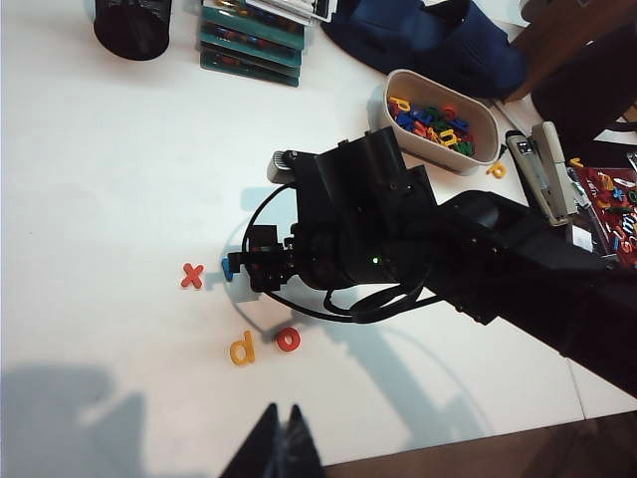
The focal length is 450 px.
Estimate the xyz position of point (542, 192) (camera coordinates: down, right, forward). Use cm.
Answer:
(-7.3, 33.3, 70.1)

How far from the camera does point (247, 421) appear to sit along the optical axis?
433mm

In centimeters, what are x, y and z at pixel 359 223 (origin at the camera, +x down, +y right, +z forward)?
(-1.2, 2.3, 31.9)

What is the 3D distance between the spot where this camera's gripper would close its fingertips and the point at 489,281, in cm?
20.7

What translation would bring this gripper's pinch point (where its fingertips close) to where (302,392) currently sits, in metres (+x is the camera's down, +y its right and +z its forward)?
(0.118, -0.016, 0.367)

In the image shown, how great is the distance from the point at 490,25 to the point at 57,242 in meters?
0.624

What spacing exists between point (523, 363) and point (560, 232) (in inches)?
9.14

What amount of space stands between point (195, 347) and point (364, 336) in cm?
18.5

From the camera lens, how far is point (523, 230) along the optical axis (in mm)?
288

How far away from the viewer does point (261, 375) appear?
1.490ft

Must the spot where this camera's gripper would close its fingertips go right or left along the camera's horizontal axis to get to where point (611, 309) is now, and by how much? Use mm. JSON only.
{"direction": "right", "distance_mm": 157}

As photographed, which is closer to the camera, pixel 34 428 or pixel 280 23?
pixel 34 428

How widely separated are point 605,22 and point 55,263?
2.453 feet

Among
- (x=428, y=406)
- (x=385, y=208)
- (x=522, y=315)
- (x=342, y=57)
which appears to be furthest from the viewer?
(x=342, y=57)

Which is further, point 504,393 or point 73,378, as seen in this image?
point 504,393

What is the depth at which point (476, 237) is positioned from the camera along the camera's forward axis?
0.277 m

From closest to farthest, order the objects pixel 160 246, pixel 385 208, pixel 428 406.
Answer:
pixel 385 208, pixel 160 246, pixel 428 406

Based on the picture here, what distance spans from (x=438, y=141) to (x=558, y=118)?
28.1cm

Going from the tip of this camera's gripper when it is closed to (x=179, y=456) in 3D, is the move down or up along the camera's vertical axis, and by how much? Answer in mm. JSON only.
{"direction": "down", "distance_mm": 153}

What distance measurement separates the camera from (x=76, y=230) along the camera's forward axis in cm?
44.2

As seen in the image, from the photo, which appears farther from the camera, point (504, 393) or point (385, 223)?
point (504, 393)

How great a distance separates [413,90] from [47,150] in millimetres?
474

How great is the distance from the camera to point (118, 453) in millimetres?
386

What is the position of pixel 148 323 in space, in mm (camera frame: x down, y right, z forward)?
(79, -171, 434)

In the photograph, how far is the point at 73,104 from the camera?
1.606 feet

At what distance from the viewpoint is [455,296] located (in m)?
0.284

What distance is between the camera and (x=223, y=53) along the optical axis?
1.894 feet
